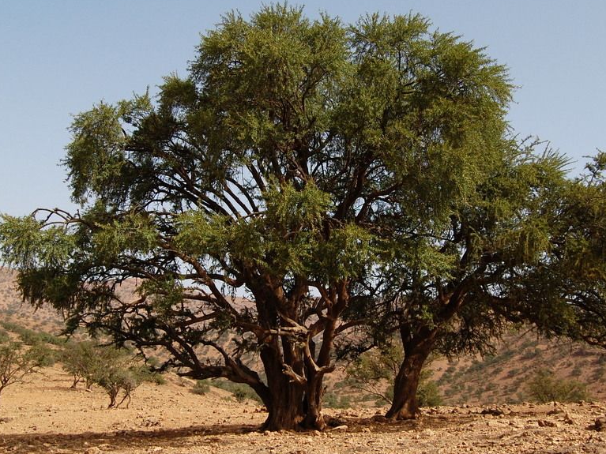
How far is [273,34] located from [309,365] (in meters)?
8.09

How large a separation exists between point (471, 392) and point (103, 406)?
74.0 feet

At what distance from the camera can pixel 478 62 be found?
47.8ft

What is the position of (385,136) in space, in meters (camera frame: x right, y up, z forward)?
(1.81, 1.98, 14.11)

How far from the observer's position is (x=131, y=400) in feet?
114

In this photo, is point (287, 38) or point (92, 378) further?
point (92, 378)

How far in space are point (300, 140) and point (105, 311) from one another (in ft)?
19.7

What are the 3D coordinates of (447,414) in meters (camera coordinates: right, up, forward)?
(4.27, -5.55, 19.11)

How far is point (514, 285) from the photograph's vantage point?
15.9 meters

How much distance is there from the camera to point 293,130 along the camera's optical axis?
50.2 feet

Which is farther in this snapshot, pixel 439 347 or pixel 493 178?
pixel 439 347

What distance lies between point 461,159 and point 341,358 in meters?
9.26

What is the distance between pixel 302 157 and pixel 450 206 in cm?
370

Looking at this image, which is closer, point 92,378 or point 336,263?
point 336,263

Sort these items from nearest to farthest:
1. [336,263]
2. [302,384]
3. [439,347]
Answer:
[336,263] < [302,384] < [439,347]

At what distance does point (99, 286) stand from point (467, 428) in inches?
347

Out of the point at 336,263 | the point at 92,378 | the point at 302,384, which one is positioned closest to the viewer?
the point at 336,263

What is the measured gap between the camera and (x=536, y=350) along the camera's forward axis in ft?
158

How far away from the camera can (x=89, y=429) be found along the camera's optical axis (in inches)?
773

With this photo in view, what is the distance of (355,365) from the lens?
24.1 meters

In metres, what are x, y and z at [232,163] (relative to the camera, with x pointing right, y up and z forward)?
(-1.58, 1.44, 14.74)

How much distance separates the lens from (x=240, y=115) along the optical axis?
14.3m

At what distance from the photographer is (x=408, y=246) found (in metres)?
14.1
